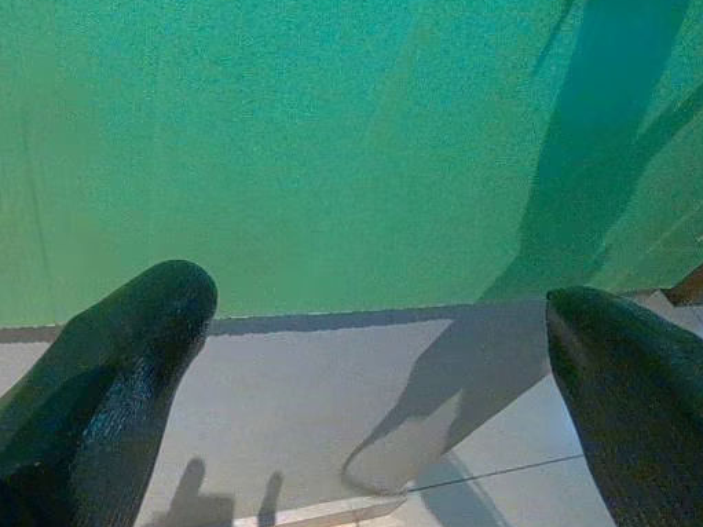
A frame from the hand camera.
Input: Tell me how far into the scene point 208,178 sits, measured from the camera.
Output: about 8.7 inches
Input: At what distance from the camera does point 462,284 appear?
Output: about 13.0 inches
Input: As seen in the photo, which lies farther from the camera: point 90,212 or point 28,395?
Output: point 90,212
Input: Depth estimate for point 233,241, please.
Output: about 9.9 inches
